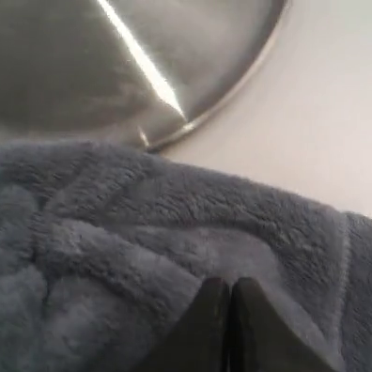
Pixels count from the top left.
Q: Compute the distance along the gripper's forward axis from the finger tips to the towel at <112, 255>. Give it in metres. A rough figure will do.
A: 0.06
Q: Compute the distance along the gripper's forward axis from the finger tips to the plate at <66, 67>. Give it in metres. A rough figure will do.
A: 0.15
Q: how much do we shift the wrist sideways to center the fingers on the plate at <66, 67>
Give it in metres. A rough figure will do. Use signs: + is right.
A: -0.08
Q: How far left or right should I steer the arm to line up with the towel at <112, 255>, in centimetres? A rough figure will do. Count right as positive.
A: -4
